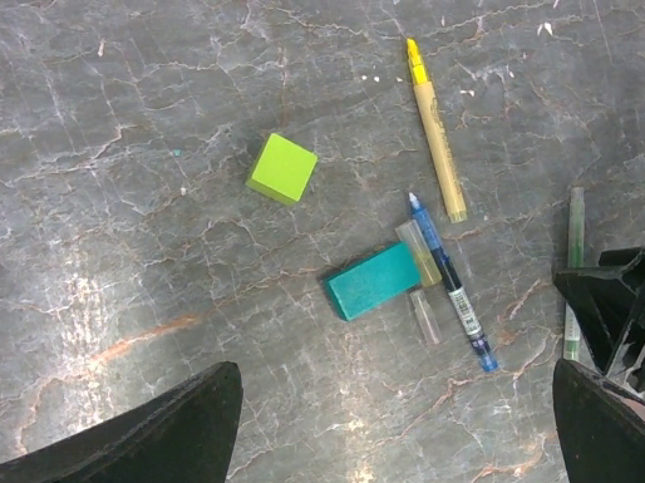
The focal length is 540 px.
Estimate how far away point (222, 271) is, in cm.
27.8
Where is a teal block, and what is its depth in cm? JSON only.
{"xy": [372, 280], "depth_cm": 29.7}
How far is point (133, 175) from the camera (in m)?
0.259
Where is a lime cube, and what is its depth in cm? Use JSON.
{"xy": [281, 167], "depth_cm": 26.1}
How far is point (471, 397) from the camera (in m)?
0.343
